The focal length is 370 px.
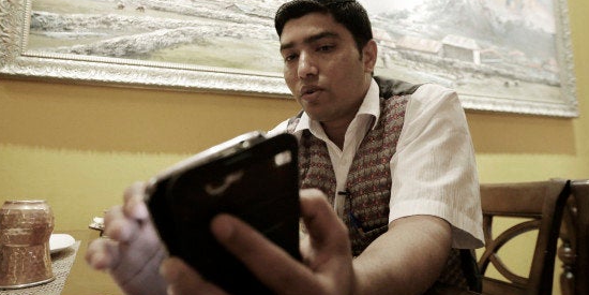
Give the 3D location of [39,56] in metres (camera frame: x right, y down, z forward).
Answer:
(-0.85, -0.30, 1.21)

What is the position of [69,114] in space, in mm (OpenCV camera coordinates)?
(-779, -115, 1256)

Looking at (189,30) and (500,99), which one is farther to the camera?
(500,99)

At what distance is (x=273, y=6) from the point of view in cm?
153

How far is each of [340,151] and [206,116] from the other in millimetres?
650

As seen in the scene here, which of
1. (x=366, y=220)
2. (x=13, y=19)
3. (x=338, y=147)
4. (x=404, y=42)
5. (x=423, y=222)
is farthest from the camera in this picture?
(x=404, y=42)

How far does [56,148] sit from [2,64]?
0.31 m

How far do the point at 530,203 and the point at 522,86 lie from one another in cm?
132

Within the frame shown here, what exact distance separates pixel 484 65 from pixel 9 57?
200 cm

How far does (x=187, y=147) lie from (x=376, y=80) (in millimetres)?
737

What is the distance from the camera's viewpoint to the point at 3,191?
46.3 inches

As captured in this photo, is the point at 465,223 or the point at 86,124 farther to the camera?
the point at 86,124

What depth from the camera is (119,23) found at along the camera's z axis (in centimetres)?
132

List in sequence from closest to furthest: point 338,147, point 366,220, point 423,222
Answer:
point 423,222
point 366,220
point 338,147

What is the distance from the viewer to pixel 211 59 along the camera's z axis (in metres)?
1.41

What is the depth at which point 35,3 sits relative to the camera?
48.4 inches

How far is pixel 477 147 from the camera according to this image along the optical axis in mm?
1812

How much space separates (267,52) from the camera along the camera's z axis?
4.90 feet

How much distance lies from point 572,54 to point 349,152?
6.09 feet

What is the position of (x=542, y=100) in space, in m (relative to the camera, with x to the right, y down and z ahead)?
(1.26, -0.24, 1.95)

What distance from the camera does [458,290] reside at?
0.48m

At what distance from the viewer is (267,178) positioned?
247mm
